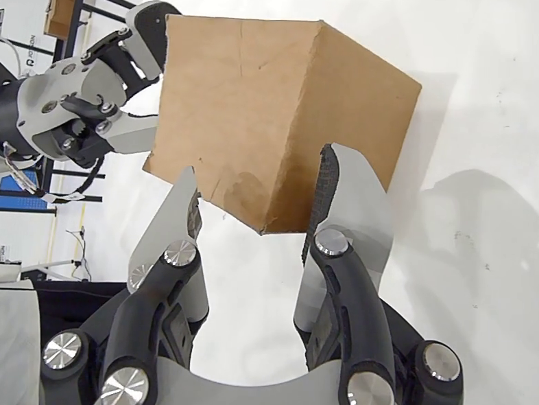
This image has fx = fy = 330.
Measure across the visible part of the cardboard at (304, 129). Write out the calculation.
Actual span ≈ 12.4 cm
Edges: (160, 107), (402, 144)
Span in pixels = √((402 - 160)² + (144 - 107)²) = 245 px
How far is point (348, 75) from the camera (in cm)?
12.5
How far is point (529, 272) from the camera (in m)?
0.123
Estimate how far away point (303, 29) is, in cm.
11.3
